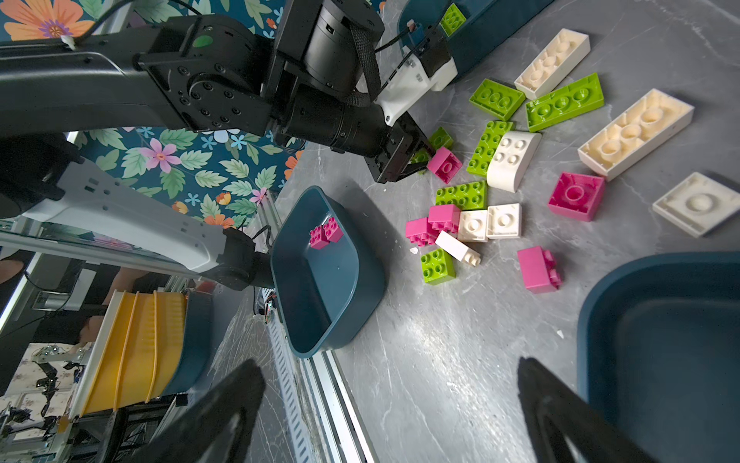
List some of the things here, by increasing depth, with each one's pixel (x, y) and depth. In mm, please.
1. white toy brick: [657, 116], 203 mm
2. pink toy brick: [540, 275], 213 mm
3. pink toy brick: [574, 196], 230 mm
4. green toy brick: [585, 95], 252 mm
5. white toy brick: [459, 250], 268 mm
6. white toy brick: [505, 221], 268 mm
7. white toy brick: [561, 55], 268 mm
8. white toy brick: [514, 152], 272 mm
9. green toy brick: [438, 267], 291 mm
10. green toy brick: [472, 196], 298 mm
11. green toy brick: [478, 165], 308 mm
12. pink toy brick: [419, 232], 309 mm
13. green toy brick: [501, 101], 311 mm
14. pink toy brick: [332, 231], 453 mm
15. pink toy brick: [318, 240], 474 mm

